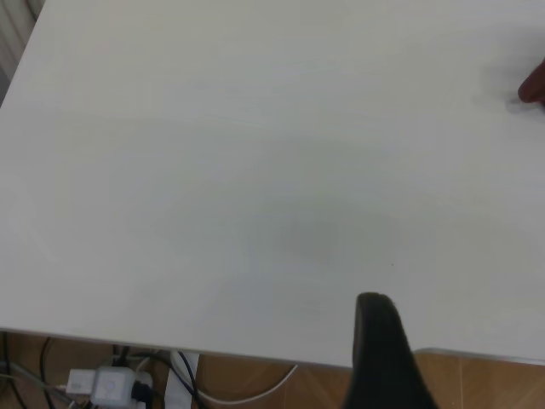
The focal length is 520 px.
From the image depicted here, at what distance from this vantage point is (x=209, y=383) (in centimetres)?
125.3

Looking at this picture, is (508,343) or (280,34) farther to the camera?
(280,34)

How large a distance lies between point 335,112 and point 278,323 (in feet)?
0.79

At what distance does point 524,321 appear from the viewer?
480mm

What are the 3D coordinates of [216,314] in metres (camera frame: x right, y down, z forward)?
(-0.056, 0.094, 0.472)

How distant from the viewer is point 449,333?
0.47 m

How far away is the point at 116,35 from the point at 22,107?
0.14 m

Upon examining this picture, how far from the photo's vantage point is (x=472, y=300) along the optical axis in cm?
48.6

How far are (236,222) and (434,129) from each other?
24.0 centimetres

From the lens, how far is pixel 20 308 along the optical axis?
0.47 meters

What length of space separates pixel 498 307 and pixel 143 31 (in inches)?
19.07

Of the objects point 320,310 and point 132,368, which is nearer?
point 320,310

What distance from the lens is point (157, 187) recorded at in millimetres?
526

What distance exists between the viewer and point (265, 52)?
23.92 inches

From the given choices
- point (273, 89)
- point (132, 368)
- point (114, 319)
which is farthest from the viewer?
point (132, 368)

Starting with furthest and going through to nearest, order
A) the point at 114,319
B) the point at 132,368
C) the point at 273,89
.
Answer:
the point at 132,368 > the point at 273,89 > the point at 114,319

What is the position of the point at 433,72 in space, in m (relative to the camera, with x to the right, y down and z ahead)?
(0.177, -0.159, 0.603)

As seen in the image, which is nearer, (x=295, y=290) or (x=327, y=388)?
(x=295, y=290)

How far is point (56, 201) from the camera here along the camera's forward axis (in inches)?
20.27

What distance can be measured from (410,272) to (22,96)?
445 millimetres

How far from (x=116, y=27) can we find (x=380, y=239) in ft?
1.28

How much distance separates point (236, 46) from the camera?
60.9 cm

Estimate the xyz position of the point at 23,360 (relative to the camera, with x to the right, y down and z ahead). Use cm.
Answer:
(-60.8, 35.6, 125.7)
